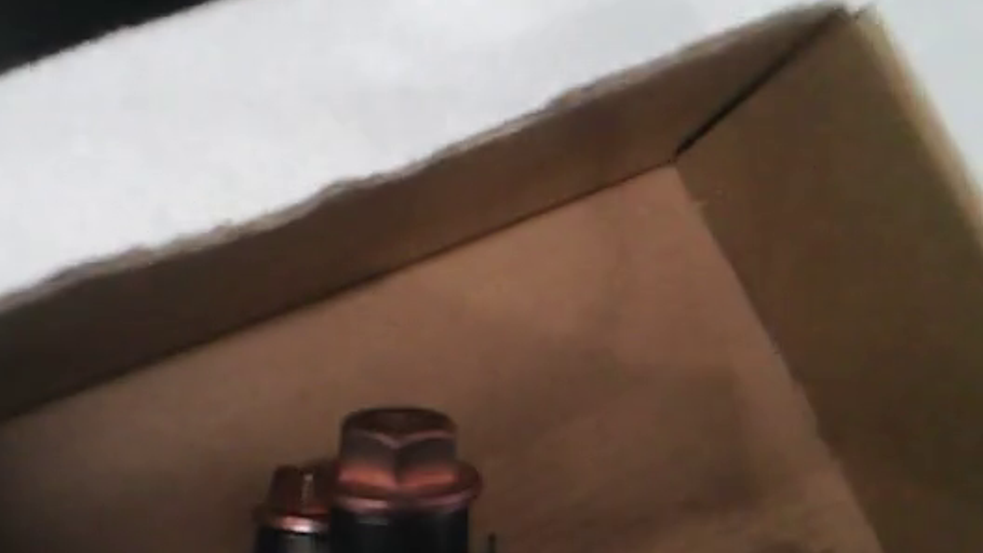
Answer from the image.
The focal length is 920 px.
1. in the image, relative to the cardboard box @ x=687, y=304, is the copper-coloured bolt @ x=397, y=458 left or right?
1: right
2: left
2
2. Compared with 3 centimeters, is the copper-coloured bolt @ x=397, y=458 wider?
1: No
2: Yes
1
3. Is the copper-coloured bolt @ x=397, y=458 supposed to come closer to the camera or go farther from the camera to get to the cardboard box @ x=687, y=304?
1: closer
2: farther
2
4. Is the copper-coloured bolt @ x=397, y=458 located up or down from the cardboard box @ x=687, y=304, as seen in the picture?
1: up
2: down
2
